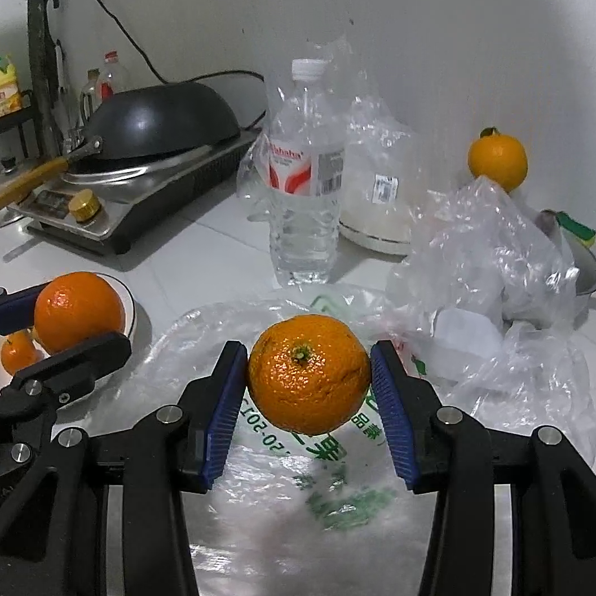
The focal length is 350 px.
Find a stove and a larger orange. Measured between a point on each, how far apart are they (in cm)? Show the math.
Stove: pixel (136, 197), depth: about 37.8 cm
Larger orange: pixel (308, 370), depth: about 10.4 cm
Offset across the image: about 23.3 cm
Depth offset = 37.8 - 10.4 = 27.4 cm
Distance = sqrt(offset across the image^2 + depth offset^2) = sqrt(23.3^2 + 27.4^2) = 36.0 cm
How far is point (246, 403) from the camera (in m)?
0.248
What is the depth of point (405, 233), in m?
0.388
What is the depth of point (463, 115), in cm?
51.7
